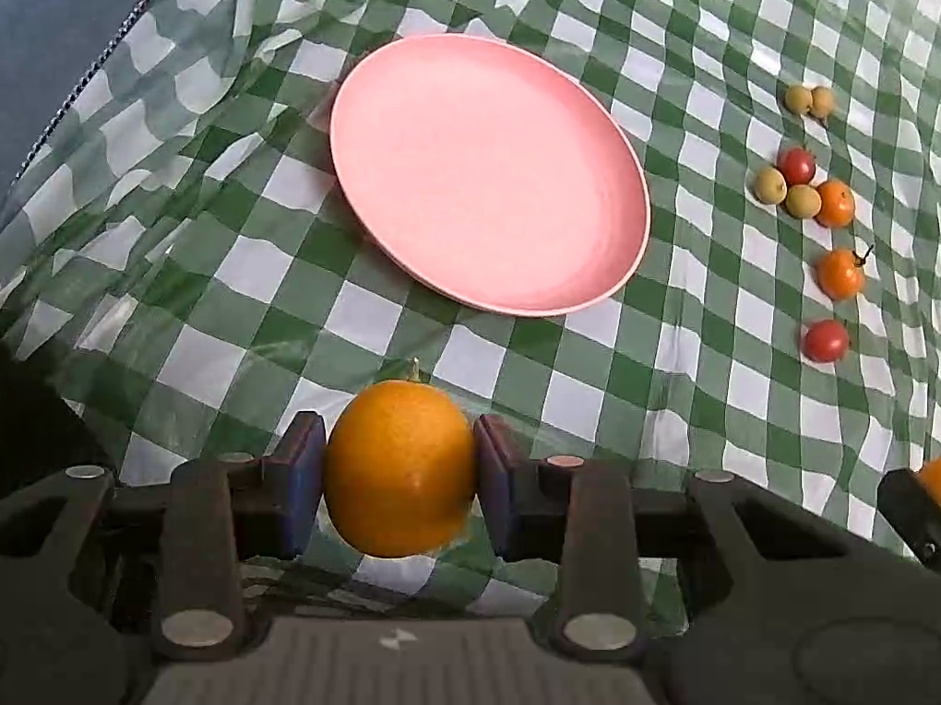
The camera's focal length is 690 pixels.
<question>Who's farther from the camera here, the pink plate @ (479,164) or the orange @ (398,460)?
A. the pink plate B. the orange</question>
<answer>A.</answer>
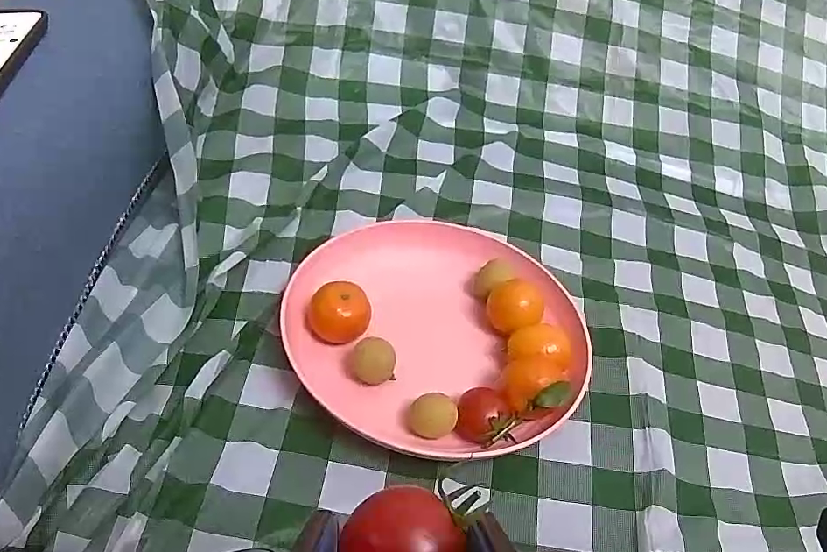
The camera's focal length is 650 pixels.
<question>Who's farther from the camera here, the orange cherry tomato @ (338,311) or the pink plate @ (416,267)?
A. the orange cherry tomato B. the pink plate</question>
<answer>B.</answer>
